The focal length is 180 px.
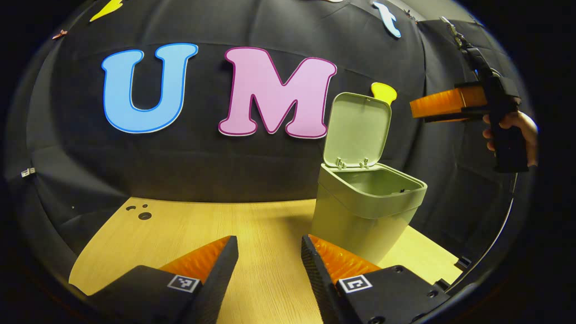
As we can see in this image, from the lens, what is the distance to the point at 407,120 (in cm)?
70.9

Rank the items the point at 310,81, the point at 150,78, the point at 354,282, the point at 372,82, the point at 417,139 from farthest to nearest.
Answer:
the point at 417,139, the point at 372,82, the point at 310,81, the point at 150,78, the point at 354,282

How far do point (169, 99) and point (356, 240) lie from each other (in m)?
0.580

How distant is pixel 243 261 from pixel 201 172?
0.335m

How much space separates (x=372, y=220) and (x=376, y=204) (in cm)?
3.6

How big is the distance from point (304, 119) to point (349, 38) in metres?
0.404

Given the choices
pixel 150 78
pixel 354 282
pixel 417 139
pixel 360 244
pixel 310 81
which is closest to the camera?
pixel 354 282

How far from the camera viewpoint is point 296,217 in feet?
1.975

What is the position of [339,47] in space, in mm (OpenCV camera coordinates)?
(194, -445, 488)

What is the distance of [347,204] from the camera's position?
292 millimetres

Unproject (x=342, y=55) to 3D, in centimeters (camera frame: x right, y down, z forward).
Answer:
(20.3, -41.5, 49.9)

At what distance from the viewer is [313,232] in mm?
449

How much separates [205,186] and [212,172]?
69mm

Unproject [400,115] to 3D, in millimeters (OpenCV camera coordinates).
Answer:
(520, -234, 680)

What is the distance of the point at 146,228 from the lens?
0.384 metres

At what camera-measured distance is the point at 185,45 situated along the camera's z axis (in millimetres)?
336

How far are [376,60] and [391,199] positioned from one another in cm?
61.6

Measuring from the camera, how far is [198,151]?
488mm

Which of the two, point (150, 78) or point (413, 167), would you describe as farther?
point (413, 167)

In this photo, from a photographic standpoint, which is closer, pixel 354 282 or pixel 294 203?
pixel 354 282

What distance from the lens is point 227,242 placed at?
124mm

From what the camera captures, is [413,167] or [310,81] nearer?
[310,81]

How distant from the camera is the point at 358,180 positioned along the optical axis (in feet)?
1.534
